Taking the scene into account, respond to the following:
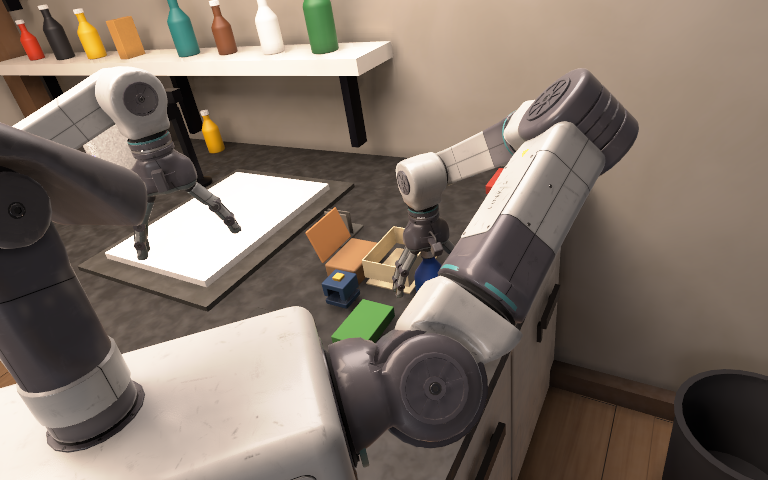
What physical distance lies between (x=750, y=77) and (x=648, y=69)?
0.226 meters

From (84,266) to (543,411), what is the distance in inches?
65.36

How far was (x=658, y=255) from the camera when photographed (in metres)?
1.565

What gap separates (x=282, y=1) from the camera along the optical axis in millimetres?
1744

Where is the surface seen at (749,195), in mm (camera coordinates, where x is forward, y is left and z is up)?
(1352, -993, 121)

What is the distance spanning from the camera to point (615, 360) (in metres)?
1.859

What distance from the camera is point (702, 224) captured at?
1451mm

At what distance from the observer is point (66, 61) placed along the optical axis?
7.385ft

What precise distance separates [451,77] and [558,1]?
14.93 inches

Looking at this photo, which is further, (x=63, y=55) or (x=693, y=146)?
(x=63, y=55)

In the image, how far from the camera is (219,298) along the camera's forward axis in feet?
4.033

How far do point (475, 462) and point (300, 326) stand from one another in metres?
0.888

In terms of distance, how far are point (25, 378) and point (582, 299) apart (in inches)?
68.86

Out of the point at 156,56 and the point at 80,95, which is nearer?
the point at 80,95

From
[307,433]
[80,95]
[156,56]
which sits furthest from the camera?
[156,56]

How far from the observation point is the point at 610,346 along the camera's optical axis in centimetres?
183.7

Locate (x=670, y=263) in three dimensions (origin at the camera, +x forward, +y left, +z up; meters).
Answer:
(1.560, -0.898, -0.074)

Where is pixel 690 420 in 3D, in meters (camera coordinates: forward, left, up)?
(1.591, -0.980, -0.577)

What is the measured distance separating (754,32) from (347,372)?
1.312 meters

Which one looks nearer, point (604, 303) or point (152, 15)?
point (604, 303)

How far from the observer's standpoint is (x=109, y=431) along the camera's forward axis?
1.180 feet

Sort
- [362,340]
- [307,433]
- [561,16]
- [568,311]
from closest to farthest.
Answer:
[307,433]
[362,340]
[561,16]
[568,311]

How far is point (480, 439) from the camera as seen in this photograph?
1.162 meters
